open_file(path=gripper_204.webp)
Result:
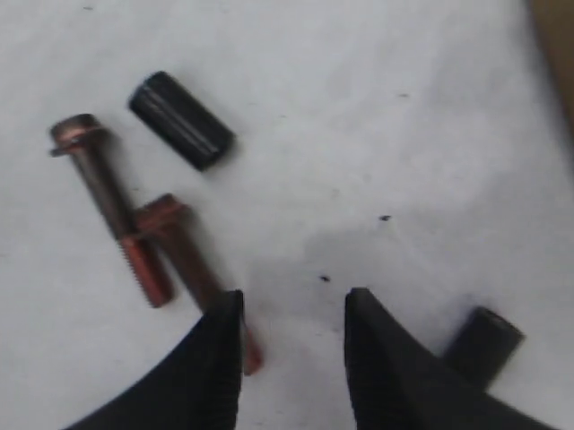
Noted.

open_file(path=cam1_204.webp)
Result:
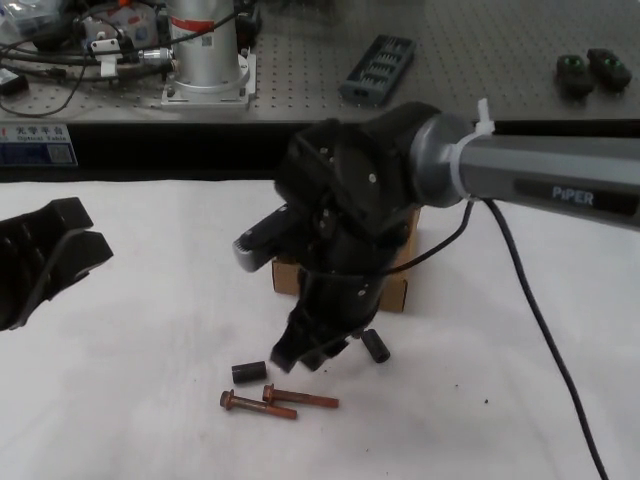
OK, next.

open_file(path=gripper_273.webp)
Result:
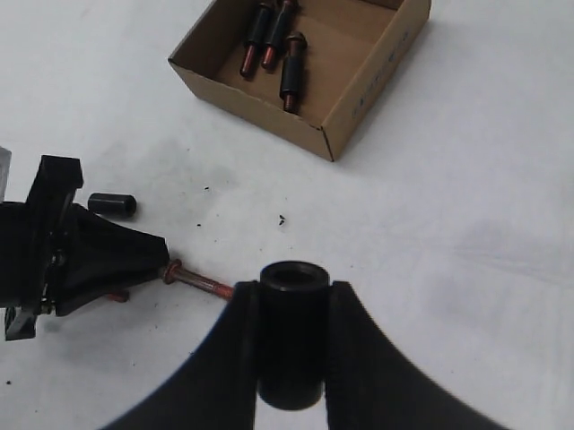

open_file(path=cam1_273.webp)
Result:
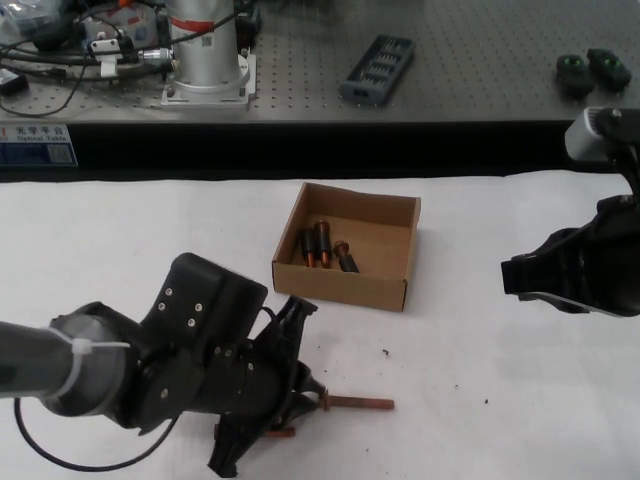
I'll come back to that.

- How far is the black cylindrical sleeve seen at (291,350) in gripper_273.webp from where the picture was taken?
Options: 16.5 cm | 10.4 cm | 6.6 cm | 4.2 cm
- 10.4 cm
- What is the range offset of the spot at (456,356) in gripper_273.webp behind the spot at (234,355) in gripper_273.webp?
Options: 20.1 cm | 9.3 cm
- 20.1 cm
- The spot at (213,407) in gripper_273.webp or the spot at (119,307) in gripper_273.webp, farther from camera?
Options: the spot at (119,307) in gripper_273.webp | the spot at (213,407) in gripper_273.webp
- the spot at (119,307) in gripper_273.webp
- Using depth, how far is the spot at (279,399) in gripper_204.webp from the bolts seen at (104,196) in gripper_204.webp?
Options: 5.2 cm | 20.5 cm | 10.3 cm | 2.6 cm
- 10.3 cm
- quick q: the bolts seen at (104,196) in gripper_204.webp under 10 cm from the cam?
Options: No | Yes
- No
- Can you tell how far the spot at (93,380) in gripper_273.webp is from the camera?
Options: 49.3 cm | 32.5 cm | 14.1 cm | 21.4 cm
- 32.5 cm
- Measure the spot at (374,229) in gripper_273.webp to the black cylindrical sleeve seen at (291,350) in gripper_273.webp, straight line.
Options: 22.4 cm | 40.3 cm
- 22.4 cm
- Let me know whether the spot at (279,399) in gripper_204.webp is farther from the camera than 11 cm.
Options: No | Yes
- Yes
